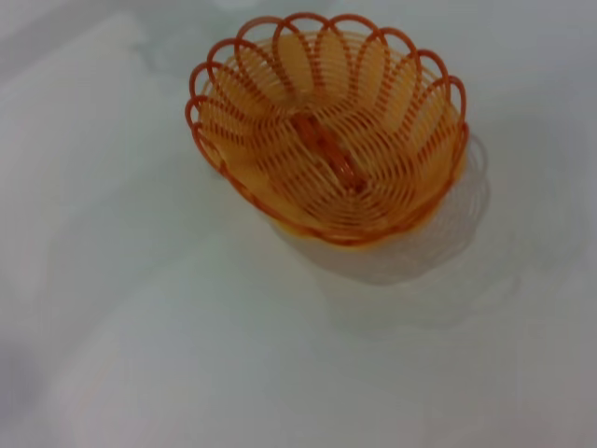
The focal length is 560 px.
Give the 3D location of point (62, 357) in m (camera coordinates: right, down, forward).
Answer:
(-0.131, 0.071, 0.308)

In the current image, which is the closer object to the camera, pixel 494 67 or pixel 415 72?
pixel 415 72

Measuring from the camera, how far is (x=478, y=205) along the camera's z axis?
0.324 metres

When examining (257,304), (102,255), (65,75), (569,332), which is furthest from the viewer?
(65,75)

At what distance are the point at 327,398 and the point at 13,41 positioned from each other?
0.454 meters

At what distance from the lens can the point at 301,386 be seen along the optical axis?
276mm

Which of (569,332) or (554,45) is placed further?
(554,45)

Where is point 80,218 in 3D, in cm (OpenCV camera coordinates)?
(-14.6, -0.4, 37.0)

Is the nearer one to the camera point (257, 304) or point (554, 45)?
point (257, 304)

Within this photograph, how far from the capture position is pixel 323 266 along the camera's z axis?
0.316 meters

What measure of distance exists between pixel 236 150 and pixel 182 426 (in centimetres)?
15.4

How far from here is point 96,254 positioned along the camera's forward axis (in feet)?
1.145

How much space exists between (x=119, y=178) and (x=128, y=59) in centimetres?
14.0

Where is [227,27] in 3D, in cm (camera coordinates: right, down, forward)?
(-6.5, -16.7, 47.8)

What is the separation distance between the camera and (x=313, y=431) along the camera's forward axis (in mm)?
262

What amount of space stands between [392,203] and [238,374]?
122 millimetres

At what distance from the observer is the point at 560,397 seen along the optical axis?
254mm

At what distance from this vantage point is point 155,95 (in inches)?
17.27

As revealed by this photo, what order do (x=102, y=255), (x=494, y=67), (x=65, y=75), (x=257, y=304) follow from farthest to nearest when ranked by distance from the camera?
(x=65, y=75)
(x=494, y=67)
(x=102, y=255)
(x=257, y=304)

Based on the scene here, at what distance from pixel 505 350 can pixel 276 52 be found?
226mm

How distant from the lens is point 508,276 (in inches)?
11.58

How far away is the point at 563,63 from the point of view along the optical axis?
382mm

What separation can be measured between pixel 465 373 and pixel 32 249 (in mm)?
270
